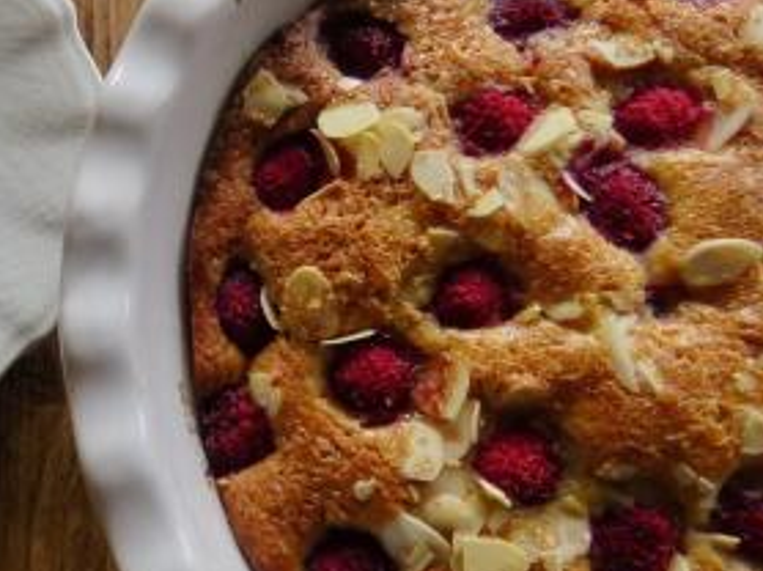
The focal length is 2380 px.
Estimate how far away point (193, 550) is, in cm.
60.8
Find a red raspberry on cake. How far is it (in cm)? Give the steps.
Location: (618, 199)
Opposite edges: (580, 152), (654, 237)
Span in pixels = √((654 - 580)² + (237 - 152)²) = 113 px
Actual span ≈ 3.0 cm
Distance = focal length · actual span / span in pixels = 2380 · 3.0 / 113 = 63.2 cm
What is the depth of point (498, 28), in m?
0.645
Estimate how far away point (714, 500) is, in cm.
61.0
